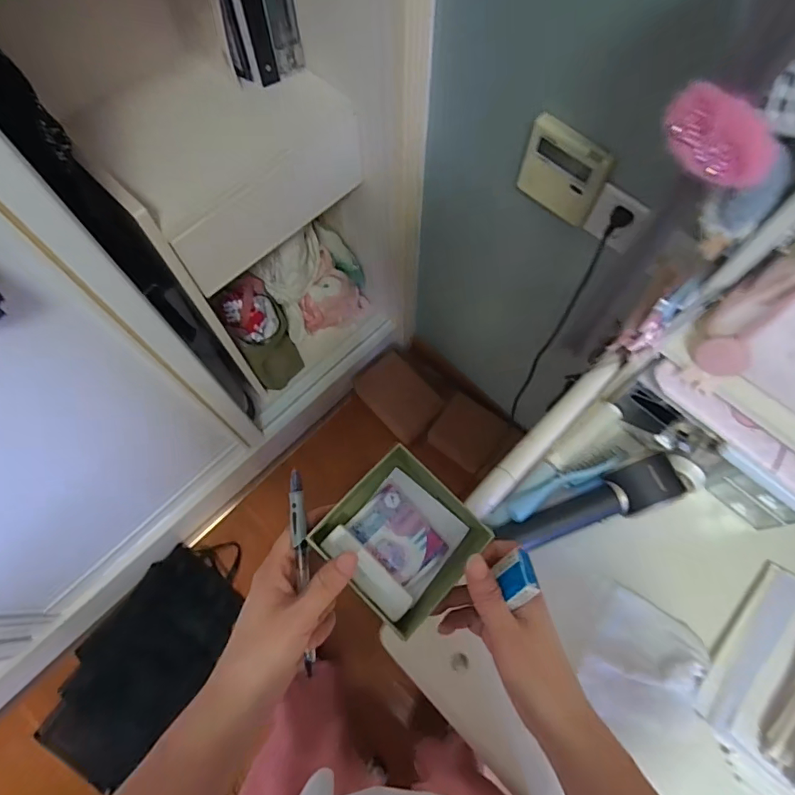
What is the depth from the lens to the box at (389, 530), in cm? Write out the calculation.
Edge pixels: (350, 490), (452, 588)
Physical size parallel to the image plane ≈ 10.9 cm
Size in the image = √((452 - 350)² + (588 - 490)²) = 141 px
Focal length ≈ 480 px
Distance from the camera = focal length × physical size / size in the image = 480 × 10.9 / 141 = 37.1 cm
